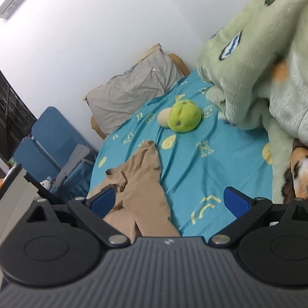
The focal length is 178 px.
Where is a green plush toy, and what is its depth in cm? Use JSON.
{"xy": [184, 116], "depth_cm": 59.7}
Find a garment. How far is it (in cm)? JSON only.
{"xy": [141, 189], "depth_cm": 45.4}
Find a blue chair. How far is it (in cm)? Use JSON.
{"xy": [48, 142], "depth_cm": 128.7}
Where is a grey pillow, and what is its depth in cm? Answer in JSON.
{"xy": [131, 90], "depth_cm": 108.7}
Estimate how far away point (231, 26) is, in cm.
30.4
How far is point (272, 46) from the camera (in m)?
0.165
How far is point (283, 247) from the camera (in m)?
0.045
